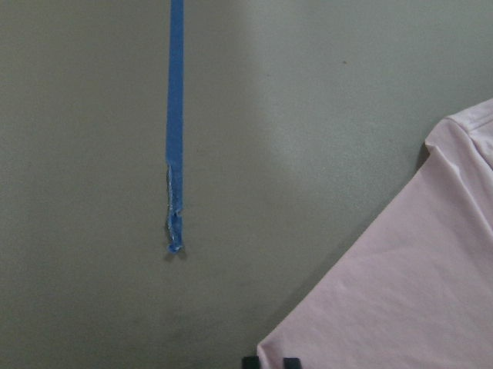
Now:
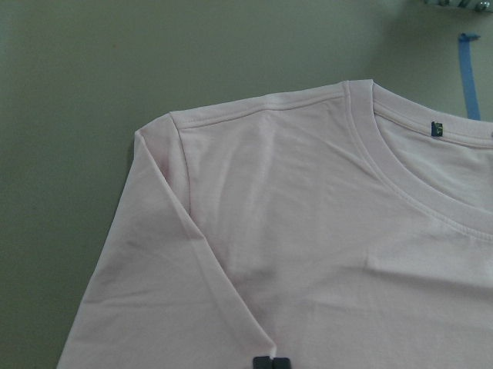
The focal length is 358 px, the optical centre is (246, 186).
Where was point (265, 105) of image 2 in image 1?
out of view
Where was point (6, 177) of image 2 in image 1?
[323, 207]
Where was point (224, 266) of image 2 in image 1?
out of view
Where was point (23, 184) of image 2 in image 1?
[345, 213]
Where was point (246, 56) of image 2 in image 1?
[473, 56]
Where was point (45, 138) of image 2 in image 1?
[338, 161]
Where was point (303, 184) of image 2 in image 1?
out of view
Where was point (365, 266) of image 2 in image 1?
out of view
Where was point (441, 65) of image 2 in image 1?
out of view
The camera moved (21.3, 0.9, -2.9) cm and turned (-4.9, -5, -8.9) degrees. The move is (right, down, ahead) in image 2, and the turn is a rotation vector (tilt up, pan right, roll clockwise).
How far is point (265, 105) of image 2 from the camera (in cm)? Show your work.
In image 1: out of view, so can't triangulate
Estimated depth ≈ 25.9 cm
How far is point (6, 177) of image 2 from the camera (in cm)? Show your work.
In image 1: (323, 207)
Lens distortion: small
Corrected for the turn = (323, 207) rotated by (4.9, 5, 8.9) degrees = (354, 191)
Shift in x = 354 − 6 = 348 px
Pixels from centre = 354 − 246 = 108 px
Depth = (focal length × move right − pixels from centre × move ahead) ÷ shift = (358 × 21.3 − 108 × (-2.9)) ÷ 348 = (7625.4 − (-313.2)) ÷ 348 = 7938.6 ÷ 348 = 22.8 cm
